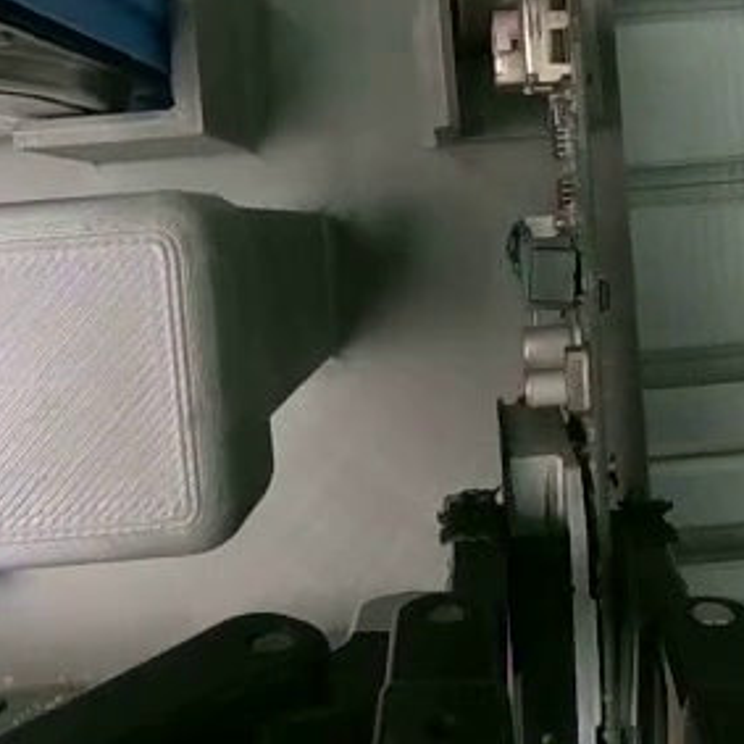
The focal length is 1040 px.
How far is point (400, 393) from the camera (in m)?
0.220
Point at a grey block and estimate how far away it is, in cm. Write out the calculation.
Location: (90, 358)
Edge pixels: (92, 197), (123, 559)
Size in pixels = √((123 - 92)² + (559 - 197)²) = 363 px
Actual size ≈ 2.8 cm
Depth = focal length × actual size / size in pixels = 1040 × 2.8 / 363 = 8.0 cm
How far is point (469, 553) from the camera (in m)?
0.129
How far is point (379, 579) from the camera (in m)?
0.220
